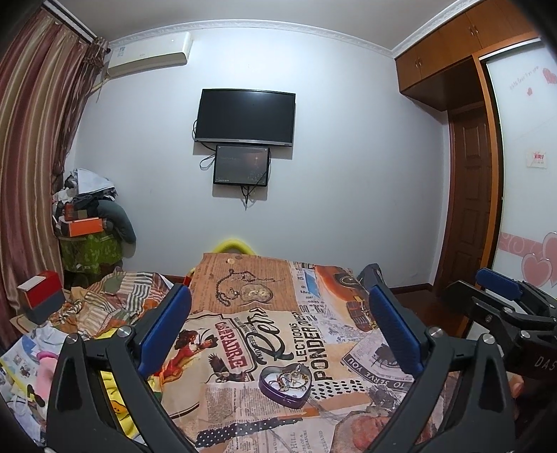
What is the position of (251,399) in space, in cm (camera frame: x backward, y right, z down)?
(-30.5, -5.1, 31.8)

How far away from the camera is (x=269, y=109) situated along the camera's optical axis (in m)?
1.481

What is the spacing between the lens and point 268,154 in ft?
5.030

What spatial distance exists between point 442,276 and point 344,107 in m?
1.979

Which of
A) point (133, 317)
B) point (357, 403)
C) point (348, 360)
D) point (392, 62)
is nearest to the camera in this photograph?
point (357, 403)

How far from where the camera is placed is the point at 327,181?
169.9 cm

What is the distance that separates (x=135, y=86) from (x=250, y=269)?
1.915 metres

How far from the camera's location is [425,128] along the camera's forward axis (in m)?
1.734

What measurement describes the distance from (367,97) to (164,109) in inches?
69.95

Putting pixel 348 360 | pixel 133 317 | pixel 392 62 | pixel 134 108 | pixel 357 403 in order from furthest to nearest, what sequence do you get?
1. pixel 392 62
2. pixel 134 108
3. pixel 133 317
4. pixel 348 360
5. pixel 357 403

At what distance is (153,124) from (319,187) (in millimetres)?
1494

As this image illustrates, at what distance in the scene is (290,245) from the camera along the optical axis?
5.742 ft

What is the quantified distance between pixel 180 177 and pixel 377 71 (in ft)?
6.848

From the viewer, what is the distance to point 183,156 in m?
1.528

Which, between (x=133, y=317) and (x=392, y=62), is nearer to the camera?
(x=133, y=317)

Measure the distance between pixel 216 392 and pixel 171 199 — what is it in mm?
1538

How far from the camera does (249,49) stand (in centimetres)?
142.0

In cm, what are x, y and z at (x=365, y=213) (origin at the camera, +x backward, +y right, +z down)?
(-178.2, 75.0, -11.6)

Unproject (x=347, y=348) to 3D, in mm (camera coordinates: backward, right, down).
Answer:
(-463, 171, 304)

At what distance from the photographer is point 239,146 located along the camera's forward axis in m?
1.500

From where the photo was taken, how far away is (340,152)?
1.672 meters

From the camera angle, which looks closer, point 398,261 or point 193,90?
point 193,90
